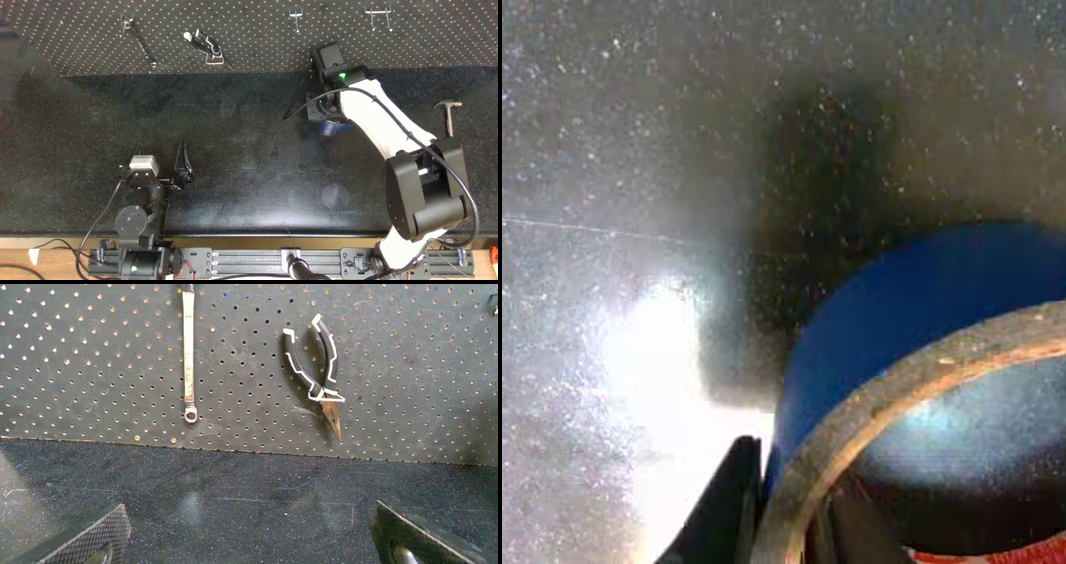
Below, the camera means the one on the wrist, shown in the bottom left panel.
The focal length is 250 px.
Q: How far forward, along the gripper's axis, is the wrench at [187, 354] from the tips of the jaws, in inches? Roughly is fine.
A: 10in.
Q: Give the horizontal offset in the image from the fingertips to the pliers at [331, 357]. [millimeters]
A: For the pliers at [331, 357]: 101mm right.
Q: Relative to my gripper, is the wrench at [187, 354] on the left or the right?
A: Looks like left.
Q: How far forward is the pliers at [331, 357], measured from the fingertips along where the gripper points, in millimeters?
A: 249mm from the fingertips.
